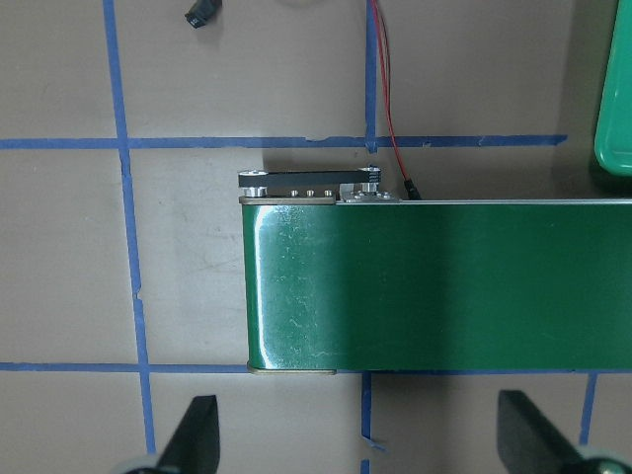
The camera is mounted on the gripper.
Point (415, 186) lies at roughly 44.5cm from the camera.
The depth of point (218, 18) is 41.7cm.
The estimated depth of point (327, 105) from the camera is 43.2cm.
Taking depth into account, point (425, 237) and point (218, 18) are 27.1cm apart.
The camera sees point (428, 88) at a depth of 42.6cm.
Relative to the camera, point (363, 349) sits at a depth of 40.5cm.
